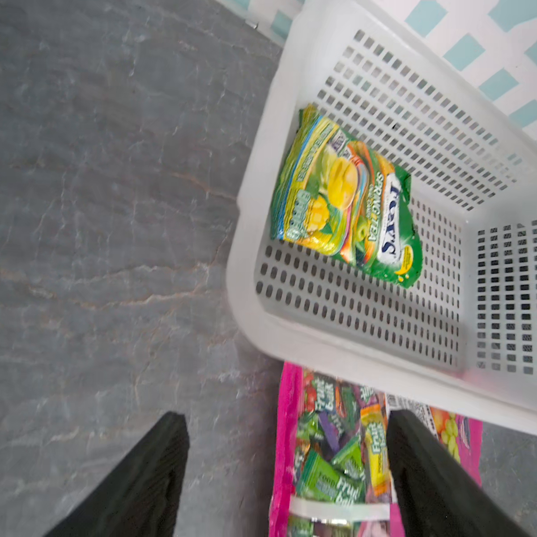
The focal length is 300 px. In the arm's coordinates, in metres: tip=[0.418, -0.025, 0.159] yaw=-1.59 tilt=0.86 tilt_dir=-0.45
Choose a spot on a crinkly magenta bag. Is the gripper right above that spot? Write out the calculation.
Crinkly magenta bag: at (333, 466)
Spot straight below the gripper: (195, 388)
Error right in the picture ≈ 0.096 m
Error up in the picture ≈ -0.050 m
Picture right, in the arm's axes = (cos(yaw), sin(yaw)) = (cos(-1.59), sin(-1.59)) = (-0.019, -1.000)
Picture up, in the arm's axes = (-sin(yaw), cos(yaw)) = (1.000, -0.019)
Move = error right × picture right + error up × picture up = 0.096 × (-0.019, -1.000) + (-0.050) × (1.000, -0.019) = (-0.052, -0.095) m
Target = tip + move = (0.418, -0.025) + (-0.052, -0.095) = (0.366, -0.120) m
Length of the move = √((-0.052)² + (-0.095)²) = 0.108 m
Lined up (within 0.02 m)? 0.108 ≥ 0.02, so no
